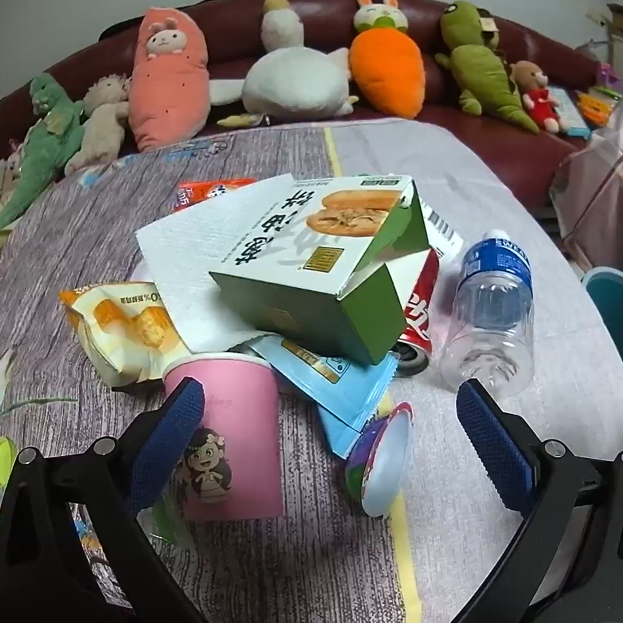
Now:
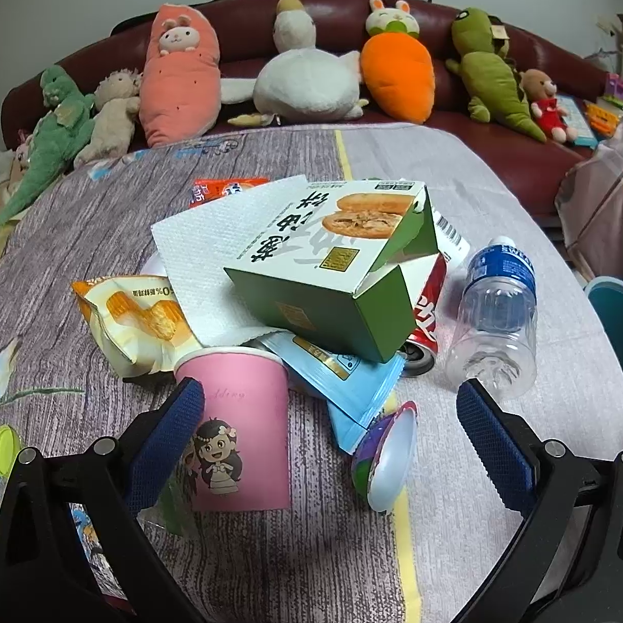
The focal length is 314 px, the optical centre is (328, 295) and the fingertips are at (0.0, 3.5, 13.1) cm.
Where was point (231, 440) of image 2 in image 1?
[219, 449]
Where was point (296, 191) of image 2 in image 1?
[281, 190]
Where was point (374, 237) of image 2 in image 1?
[359, 235]
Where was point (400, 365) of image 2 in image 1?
[392, 365]
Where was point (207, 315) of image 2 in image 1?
[195, 320]
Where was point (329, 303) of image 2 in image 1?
[314, 305]
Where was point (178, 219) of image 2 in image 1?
[163, 224]
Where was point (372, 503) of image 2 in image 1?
[367, 509]
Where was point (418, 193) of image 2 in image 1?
[404, 188]
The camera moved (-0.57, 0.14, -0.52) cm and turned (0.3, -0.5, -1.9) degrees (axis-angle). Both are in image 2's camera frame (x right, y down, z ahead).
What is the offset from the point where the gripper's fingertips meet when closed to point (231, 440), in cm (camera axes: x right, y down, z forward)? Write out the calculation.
In image 1: (219, 449)
Lens distortion: too large to triangulate
Depth ≈ 13.3 cm
Right of the camera ≈ -4.7 cm
Down from the camera ≈ 6.9 cm
From the fingertips = (right, down, depth) − fingertips = (-4.7, 6.9, 13.3) − (0.0, 3.5, 13.1) = (-4.7, 3.4, 0.2) cm
Between the fingers? no
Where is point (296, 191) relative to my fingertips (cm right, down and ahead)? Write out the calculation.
In image 1: (281, 190)
Lens distortion: small
With the camera's turn undone = (281, 190) rotated by (-0.3, 0.5, 1.9) degrees = (287, 191)
Parallax in x = 287 − 296 = -9 px, too small to triangulate
Depth ≈ 22.3 cm
Right of the camera ≈ -2.4 cm
Down from the camera ≈ -7.7 cm
From the fingertips = (right, down, depth) − fingertips = (-2.4, -7.7, 22.3) − (0.0, 3.5, 13.1) = (-2.4, -11.2, 9.2) cm
Between the fingers? no
